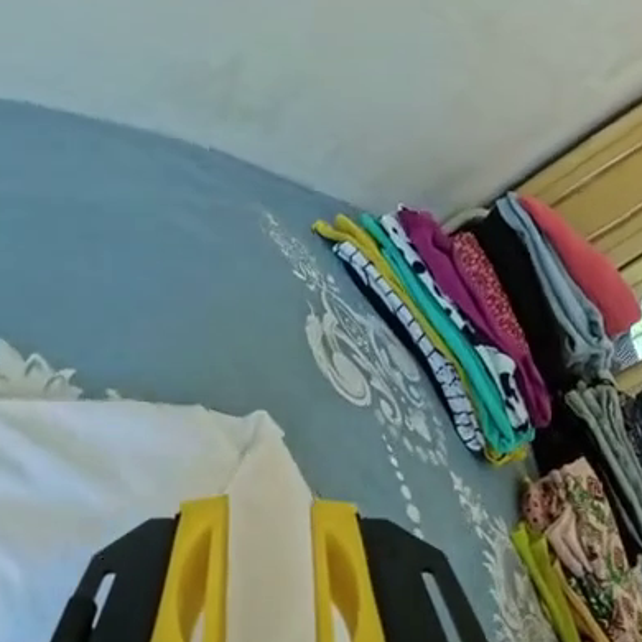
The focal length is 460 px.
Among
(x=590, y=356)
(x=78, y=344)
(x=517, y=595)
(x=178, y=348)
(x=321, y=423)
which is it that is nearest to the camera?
(x=78, y=344)

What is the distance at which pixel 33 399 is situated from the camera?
18.9 centimetres

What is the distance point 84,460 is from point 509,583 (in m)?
0.500

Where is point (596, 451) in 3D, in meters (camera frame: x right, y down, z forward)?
(0.614, 0.233, 0.910)

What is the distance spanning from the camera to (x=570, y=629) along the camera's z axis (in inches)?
19.24

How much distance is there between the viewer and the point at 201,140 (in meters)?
0.621

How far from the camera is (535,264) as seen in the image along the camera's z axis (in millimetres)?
1005

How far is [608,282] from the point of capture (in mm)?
967

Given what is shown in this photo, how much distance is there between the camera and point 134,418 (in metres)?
0.215

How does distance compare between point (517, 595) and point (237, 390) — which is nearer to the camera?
point (237, 390)

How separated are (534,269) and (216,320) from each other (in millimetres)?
860

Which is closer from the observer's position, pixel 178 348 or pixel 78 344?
pixel 78 344

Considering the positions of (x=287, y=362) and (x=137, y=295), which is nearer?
(x=137, y=295)

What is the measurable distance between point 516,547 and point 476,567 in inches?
6.46

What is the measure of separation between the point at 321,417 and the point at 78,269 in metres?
0.214

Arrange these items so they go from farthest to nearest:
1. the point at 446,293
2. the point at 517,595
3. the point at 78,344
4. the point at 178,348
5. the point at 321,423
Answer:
1. the point at 446,293
2. the point at 517,595
3. the point at 321,423
4. the point at 178,348
5. the point at 78,344

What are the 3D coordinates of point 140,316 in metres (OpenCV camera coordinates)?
(-0.113, -0.008, 0.289)

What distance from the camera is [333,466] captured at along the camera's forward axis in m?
0.341

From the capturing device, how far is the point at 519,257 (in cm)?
103.3

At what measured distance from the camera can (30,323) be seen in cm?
22.0

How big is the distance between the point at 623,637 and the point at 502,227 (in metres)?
0.864

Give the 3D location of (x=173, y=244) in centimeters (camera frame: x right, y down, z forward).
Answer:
(-11.7, -6.8, 38.3)

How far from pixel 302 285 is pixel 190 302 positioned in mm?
202
